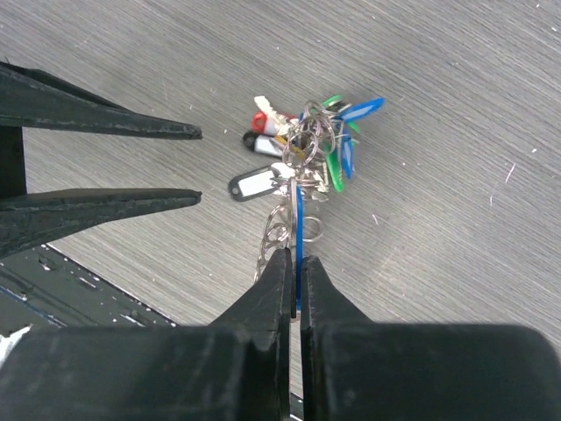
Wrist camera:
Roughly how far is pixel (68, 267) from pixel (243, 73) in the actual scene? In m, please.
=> 0.235 m
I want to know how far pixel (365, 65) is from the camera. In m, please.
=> 0.296 m
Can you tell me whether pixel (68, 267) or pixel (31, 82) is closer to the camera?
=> pixel (31, 82)
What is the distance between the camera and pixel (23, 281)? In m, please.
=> 0.363 m
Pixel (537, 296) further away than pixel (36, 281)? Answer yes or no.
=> no
